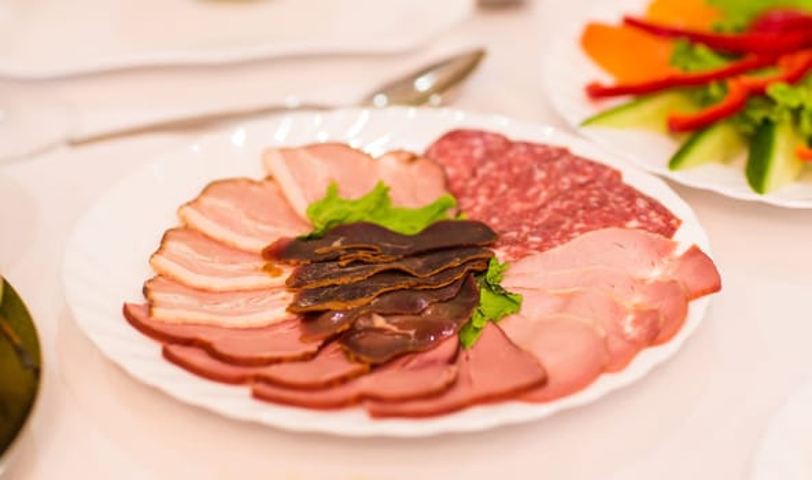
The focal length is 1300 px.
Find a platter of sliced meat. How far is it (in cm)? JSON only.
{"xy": [381, 290], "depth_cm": 48.7}
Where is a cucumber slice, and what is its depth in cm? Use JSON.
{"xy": [645, 111], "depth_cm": 62.2}
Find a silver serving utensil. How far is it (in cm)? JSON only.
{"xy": [379, 98], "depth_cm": 65.9}
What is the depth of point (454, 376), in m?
0.453
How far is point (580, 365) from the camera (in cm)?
46.0
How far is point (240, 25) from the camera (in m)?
0.733
